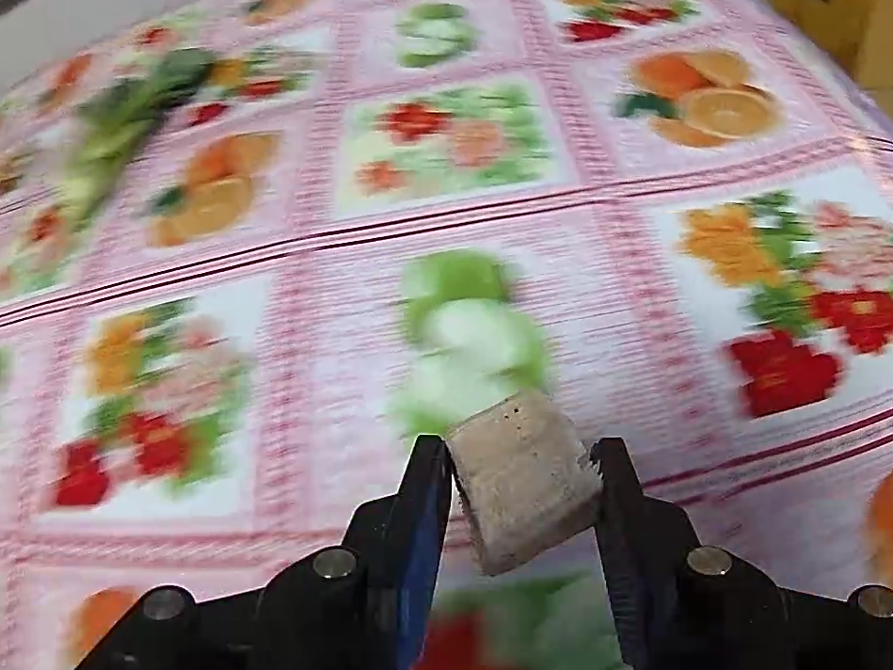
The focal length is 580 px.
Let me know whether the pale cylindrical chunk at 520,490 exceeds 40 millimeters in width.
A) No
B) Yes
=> A
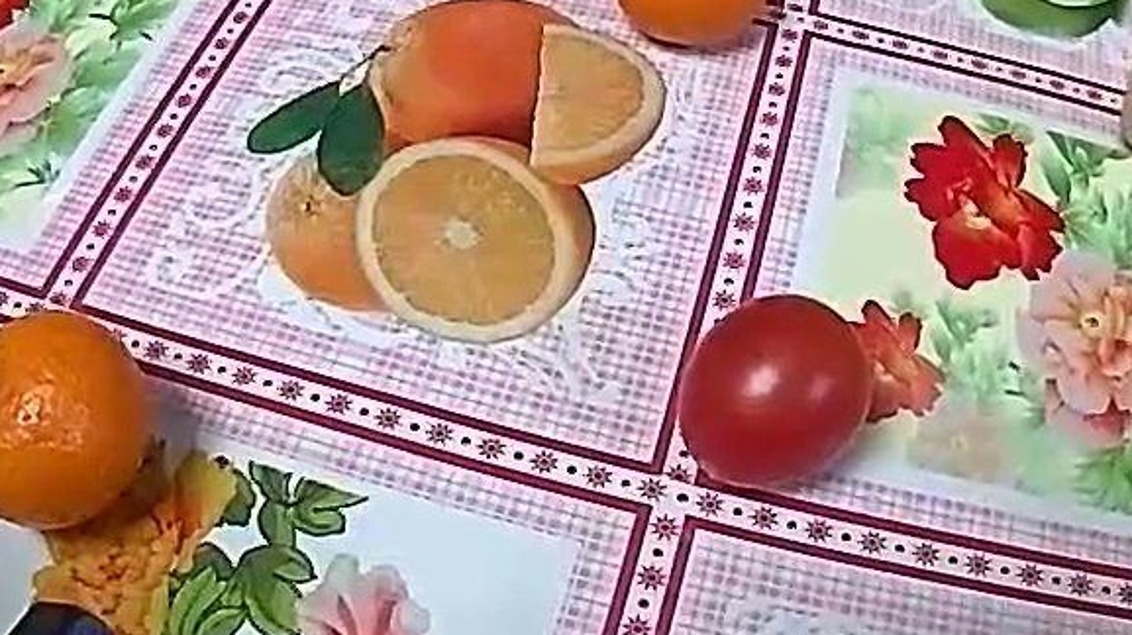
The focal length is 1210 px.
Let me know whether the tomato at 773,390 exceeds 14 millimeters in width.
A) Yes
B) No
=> A
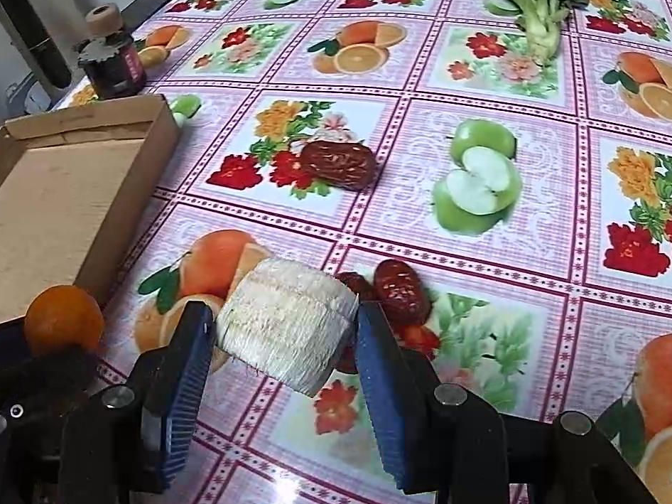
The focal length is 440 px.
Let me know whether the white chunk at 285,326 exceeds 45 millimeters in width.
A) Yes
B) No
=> B
